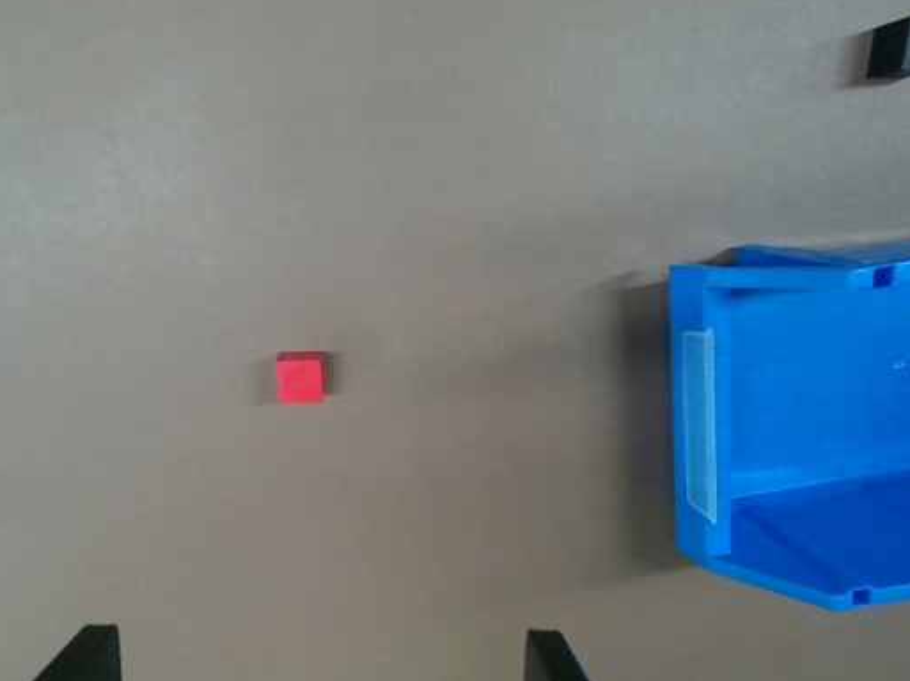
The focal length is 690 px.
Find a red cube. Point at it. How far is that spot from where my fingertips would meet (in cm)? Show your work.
Where the fingertips would meet: pixel (324, 673), depth: about 16.4 cm
Red cube: pixel (297, 369), depth: about 52.8 cm
Forward = object depth - fingertip depth = 52.8 - 16.4 = 36.4 cm
Right of the fingertips: about -4.3 cm
Down from the fingertips: about -9.6 cm
Straight-line distance = sqrt(forward^2 + right^2 + down^2) = sqrt(36.4^2 + (-4.3)^2 + (-9.6)^2) = 37.9 cm
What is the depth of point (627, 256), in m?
0.541
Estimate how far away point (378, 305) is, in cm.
54.7
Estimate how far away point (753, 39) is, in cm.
50.2
